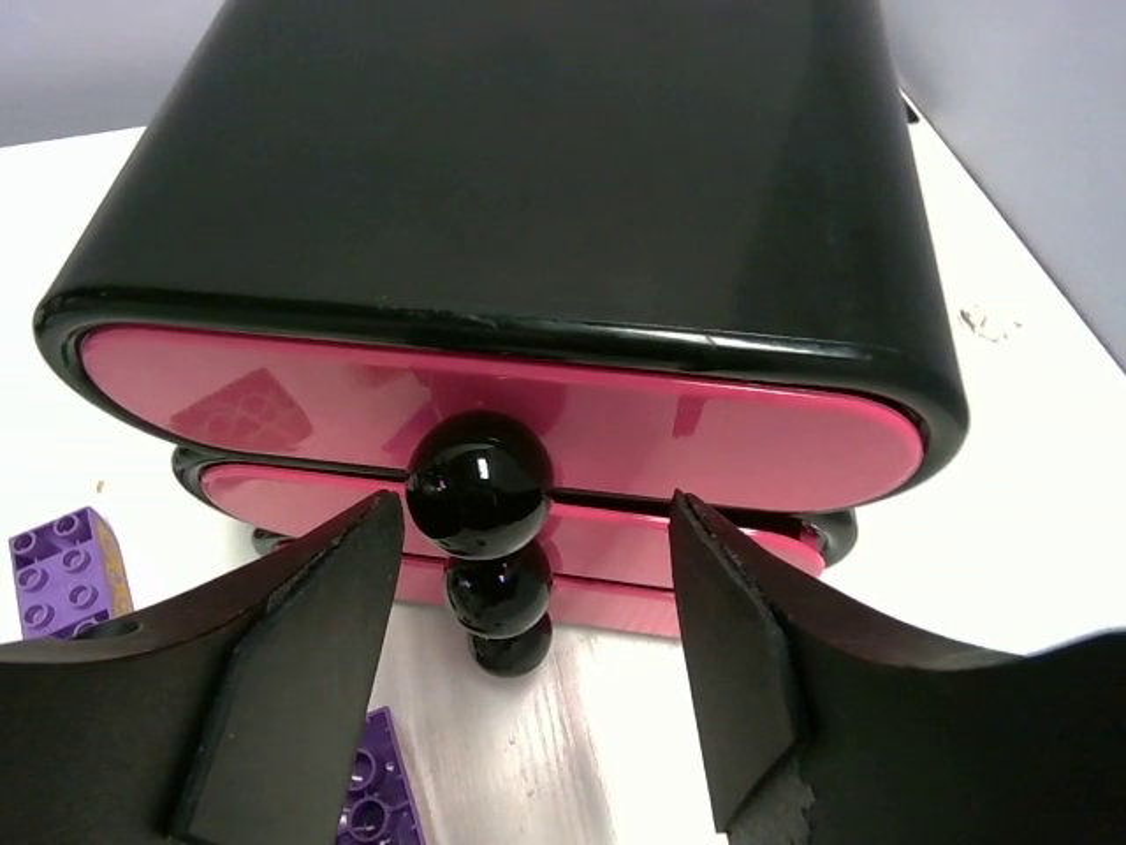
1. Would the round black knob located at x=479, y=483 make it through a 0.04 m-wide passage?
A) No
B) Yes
B) Yes
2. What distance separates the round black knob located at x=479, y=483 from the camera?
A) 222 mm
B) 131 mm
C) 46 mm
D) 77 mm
B) 131 mm
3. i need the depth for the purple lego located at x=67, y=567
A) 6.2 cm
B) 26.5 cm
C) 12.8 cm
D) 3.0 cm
B) 26.5 cm
